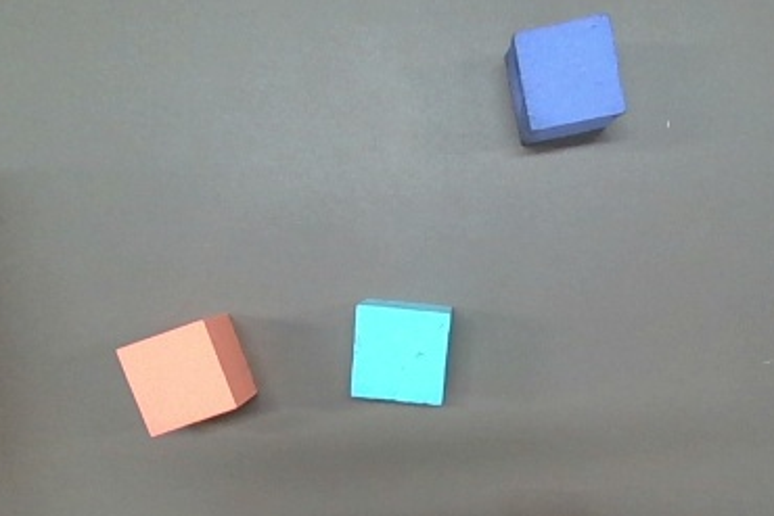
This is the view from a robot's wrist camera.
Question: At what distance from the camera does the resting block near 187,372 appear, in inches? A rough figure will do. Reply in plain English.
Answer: Looking through the camera, the resting block near 187,372 is about 20 inches away.

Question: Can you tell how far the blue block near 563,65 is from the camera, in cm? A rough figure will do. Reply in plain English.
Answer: The depth of the blue block near 563,65 is 48 centimetres.

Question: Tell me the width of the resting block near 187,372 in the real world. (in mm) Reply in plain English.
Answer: The resting block near 187,372 measures 74 millimetres across.

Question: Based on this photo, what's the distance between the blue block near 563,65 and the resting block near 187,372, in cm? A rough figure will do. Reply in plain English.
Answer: The resting block near 187,372 lies at a distance from the blue block near 563,65 of about 30 centimetres.

